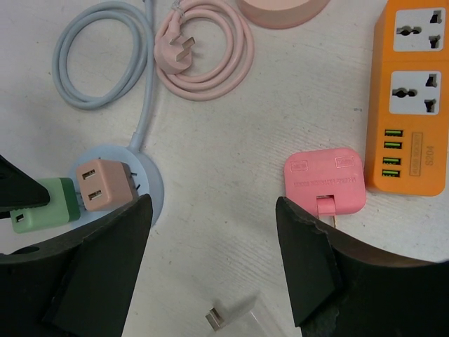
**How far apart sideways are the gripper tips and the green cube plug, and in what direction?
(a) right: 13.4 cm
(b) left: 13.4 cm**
b

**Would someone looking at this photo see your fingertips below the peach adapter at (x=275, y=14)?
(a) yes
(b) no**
a

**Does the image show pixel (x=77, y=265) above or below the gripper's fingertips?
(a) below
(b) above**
a

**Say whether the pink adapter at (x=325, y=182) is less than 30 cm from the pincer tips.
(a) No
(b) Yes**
b

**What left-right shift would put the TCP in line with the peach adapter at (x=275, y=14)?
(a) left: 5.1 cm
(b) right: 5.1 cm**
b

